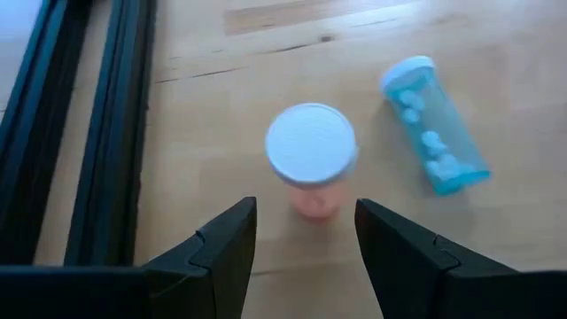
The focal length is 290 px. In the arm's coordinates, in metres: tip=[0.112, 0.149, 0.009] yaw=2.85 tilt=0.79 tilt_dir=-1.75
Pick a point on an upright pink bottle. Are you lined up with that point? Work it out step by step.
Upright pink bottle: at (311, 171)
Going straight down, the gripper lands at: (312, 211)
Gap right in the picture ≈ 0.001 m
Gap up in the picture ≈ 0.006 m
Picture right, in the arm's axes = (cos(yaw), sin(yaw)) = (cos(2.85), sin(2.85)) = (-0.958, 0.287)
Picture up, in the arm's axes = (-sin(yaw), cos(yaw)) = (-0.287, -0.958)
Move = gap right × picture right + gap up × picture up = 0.001 × (-0.958, 0.287) + 0.006 × (-0.287, -0.958) = (-0.003, -0.005) m
Target = tip + move = (0.112, 0.149) + (-0.003, -0.005) = (0.109, 0.144) m
Length of the move = √((-0.003)² + (-0.005)²) = 0.006 m
Lined up (within 0.02 m)? 0.006 < 0.02, so yes
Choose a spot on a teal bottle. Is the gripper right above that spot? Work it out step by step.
Teal bottle: at (433, 148)
Going straight down, the gripper lands at: (312, 211)
Gap right in the picture ≈ 0.059 m
Gap up in the picture ≈ 0.034 m
Picture right, in the arm's axes = (cos(yaw), sin(yaw)) = (cos(2.85), sin(2.85)) = (-0.958, 0.287)
Picture up, in the arm's axes = (-sin(yaw), cos(yaw)) = (-0.287, -0.958)
Move = gap right × picture right + gap up × picture up = 0.059 × (-0.958, 0.287) + 0.034 × (-0.287, -0.958) = (-0.066, -0.016) m
Target = tip + move = (0.112, 0.149) + (-0.066, -0.016) = (0.046, 0.133) m
Length of the move = √((-0.066)² + (-0.016)²) = 0.068 m
Lined up (within 0.02 m)? 0.068 ≥ 0.02, so no
